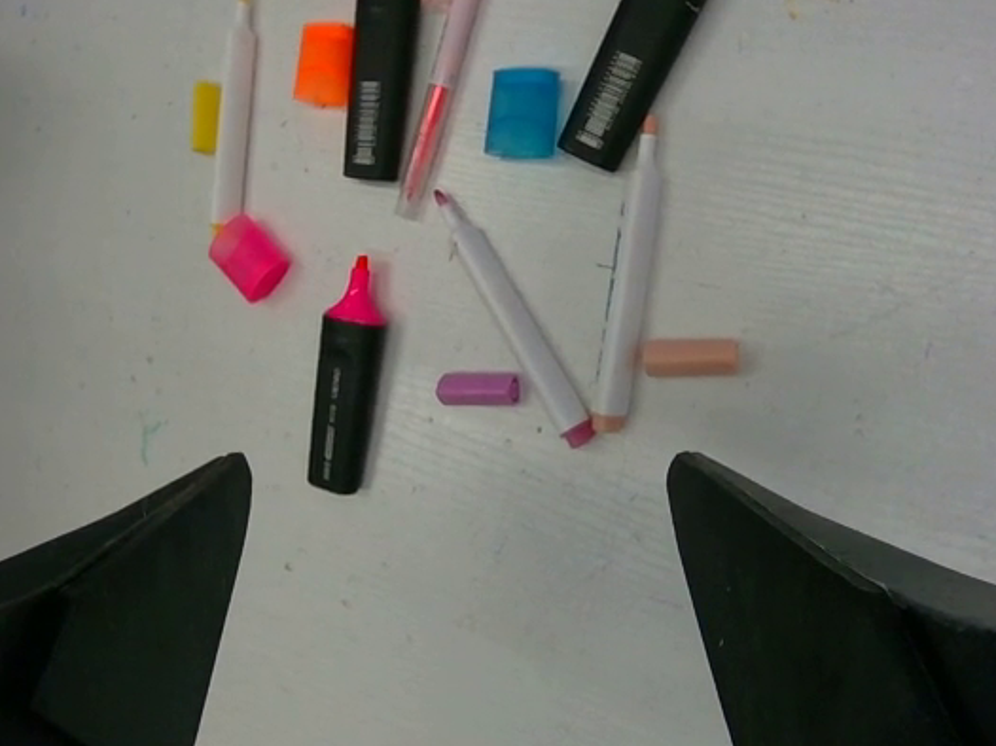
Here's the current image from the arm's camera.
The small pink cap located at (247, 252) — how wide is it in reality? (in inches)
1.3 inches

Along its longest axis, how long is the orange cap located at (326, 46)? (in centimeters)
3.3 centimeters

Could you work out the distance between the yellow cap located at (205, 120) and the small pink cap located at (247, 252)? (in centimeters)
6.8 centimeters

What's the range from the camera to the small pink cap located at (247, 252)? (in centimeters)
32.1 centimeters

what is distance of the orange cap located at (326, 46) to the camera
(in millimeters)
304 millimeters

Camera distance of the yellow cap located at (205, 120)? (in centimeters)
33.7 centimeters

